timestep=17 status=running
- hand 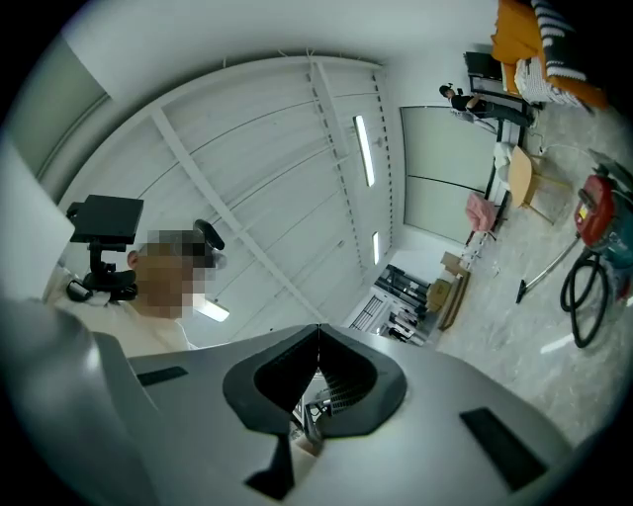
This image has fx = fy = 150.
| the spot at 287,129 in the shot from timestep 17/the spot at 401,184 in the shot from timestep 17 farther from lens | The spot at 401,184 in the shot from timestep 17 |
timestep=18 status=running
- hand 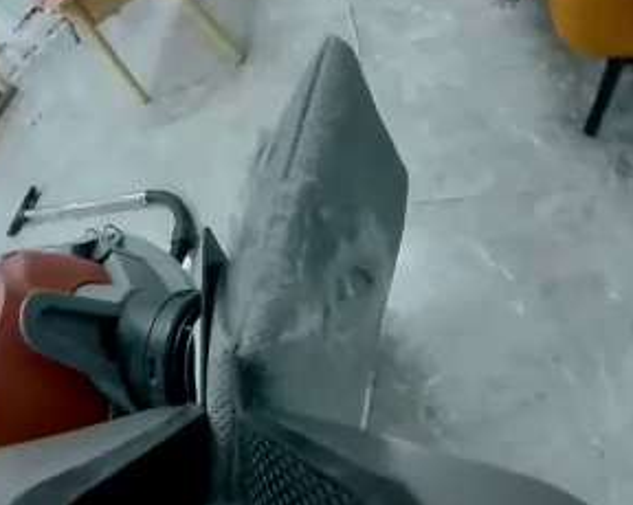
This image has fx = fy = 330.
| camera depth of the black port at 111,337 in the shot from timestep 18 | 0.12 m |
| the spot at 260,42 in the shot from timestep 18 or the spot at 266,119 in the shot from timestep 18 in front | The spot at 266,119 in the shot from timestep 18 |
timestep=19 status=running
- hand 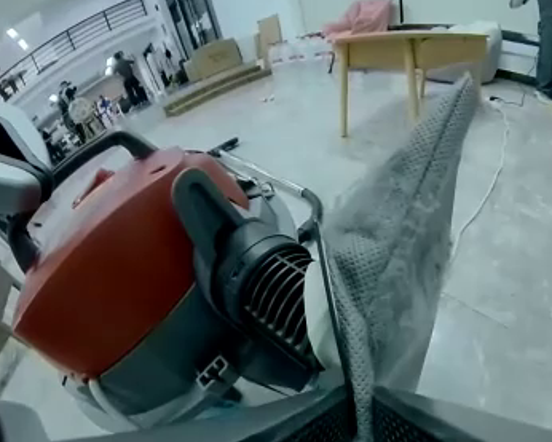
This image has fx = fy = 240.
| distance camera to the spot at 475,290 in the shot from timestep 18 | 0.46 m |
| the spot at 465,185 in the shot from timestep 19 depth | 0.65 m |
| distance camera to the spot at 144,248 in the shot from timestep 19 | 0.13 m |
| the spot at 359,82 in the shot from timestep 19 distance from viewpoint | 2.15 m |
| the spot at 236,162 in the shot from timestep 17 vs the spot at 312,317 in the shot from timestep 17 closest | The spot at 236,162 in the shot from timestep 17 |
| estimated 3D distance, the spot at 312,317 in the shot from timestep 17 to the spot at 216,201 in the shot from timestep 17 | 3.22 m |
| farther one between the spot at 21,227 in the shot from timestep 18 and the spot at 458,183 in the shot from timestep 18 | The spot at 21,227 in the shot from timestep 18 |
